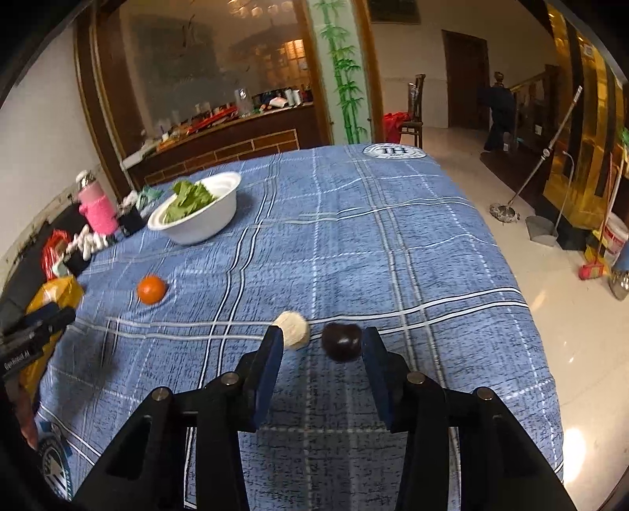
### Quick one: depth of the dark plum? (Unit: millimeters)
If something is missing from the image, reply "skip".
approximately 148 millimetres

### How much farther from the viewer is pixel [214, 174] than the pale round fruit @ [293, 328]? (Unit: millimeters)
If something is missing from the image, reply "skip".
approximately 332 millimetres

### What's the difference between how far pixel [431, 184] is and how far pixel [512, 306] is from the camera? (Unit: millimeters)
approximately 159 millimetres

### Please tell me the depth of pixel [232, 131] as seen from the camera. (Unit: millimeters)
approximately 930 millimetres

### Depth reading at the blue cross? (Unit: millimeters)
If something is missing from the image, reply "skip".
skip

